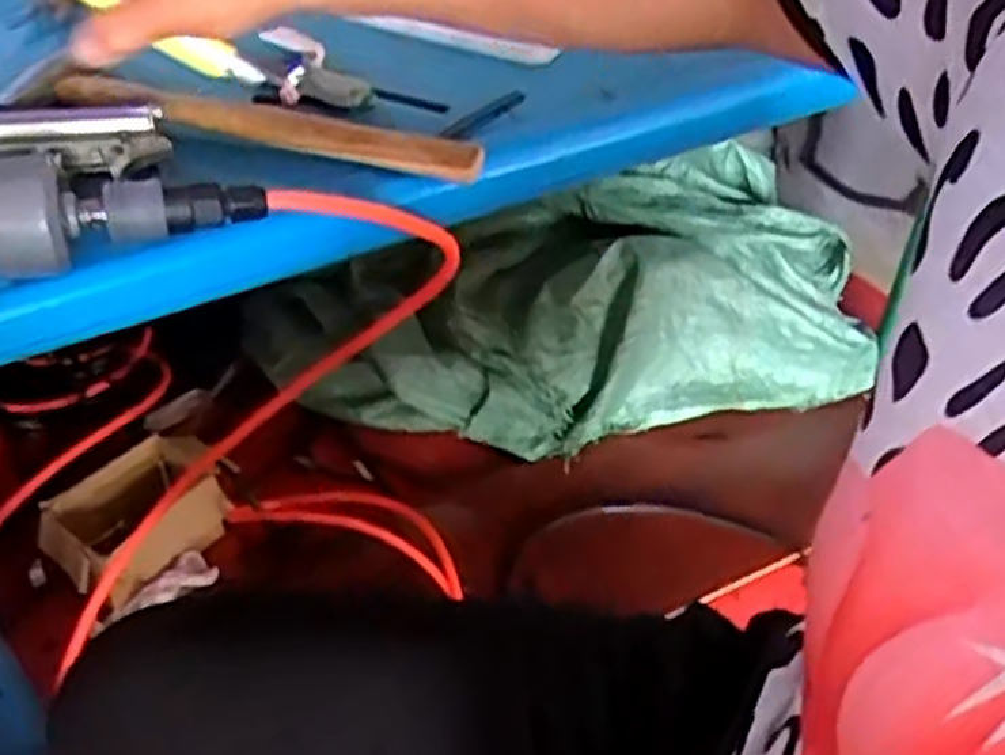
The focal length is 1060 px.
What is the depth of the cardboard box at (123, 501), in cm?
96.0
